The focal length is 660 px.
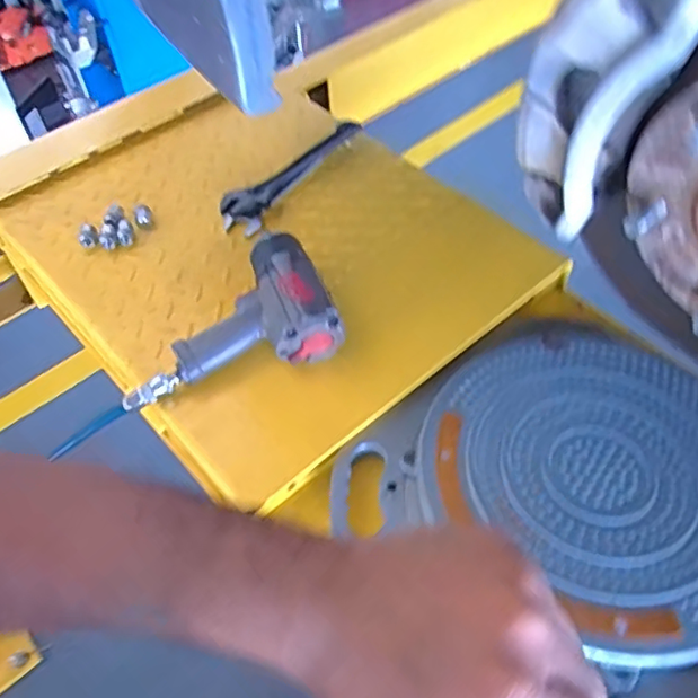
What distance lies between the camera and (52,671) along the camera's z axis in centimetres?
143.0

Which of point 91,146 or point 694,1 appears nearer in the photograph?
point 694,1

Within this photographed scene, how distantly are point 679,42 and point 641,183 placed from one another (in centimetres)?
8.8

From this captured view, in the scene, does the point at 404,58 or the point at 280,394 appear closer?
the point at 280,394

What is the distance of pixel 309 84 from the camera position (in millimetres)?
1199

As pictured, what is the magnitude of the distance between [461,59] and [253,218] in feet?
2.638

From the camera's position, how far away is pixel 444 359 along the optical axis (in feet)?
2.358

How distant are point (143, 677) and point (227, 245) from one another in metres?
1.102

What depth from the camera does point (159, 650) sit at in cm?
148.6

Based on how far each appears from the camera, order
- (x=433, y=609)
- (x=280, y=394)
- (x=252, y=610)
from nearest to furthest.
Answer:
(x=433, y=609) → (x=252, y=610) → (x=280, y=394)

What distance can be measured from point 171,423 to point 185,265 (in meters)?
0.225

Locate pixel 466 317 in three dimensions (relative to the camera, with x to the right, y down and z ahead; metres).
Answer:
(0.134, -0.036, 0.749)

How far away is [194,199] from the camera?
2.970 ft

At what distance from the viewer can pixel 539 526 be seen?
0.593 metres

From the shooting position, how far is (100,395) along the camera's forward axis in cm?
73.9

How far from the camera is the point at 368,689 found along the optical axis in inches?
9.10

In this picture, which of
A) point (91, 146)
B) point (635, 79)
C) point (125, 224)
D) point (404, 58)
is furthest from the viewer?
point (404, 58)

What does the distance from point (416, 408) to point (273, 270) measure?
0.219 meters

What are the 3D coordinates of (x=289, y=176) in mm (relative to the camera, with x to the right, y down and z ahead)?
(-83, -239, 913)

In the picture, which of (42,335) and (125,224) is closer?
(125,224)

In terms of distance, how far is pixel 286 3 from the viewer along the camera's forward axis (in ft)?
1.917

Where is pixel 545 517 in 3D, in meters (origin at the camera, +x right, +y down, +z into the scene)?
(0.180, 0.154, 0.599)

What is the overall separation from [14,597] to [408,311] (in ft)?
1.759
